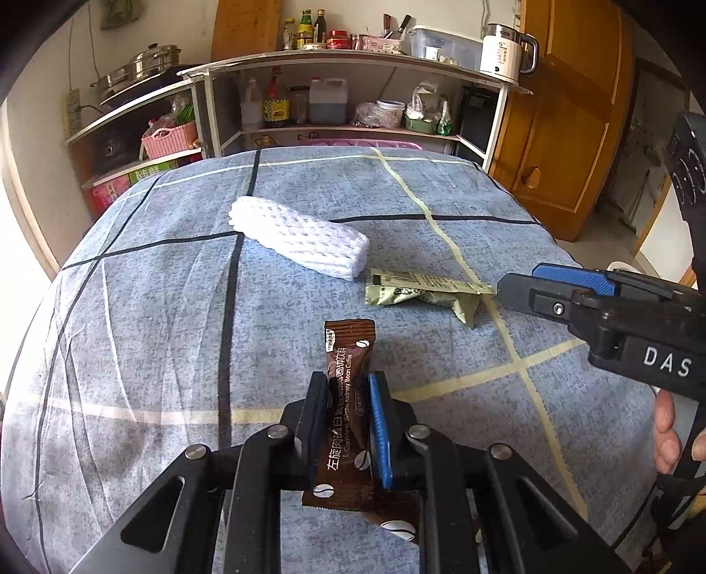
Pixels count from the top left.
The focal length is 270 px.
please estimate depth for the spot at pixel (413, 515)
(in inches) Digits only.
3.2
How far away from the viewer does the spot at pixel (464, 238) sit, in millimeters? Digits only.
216
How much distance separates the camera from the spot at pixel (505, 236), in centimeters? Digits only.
22.5
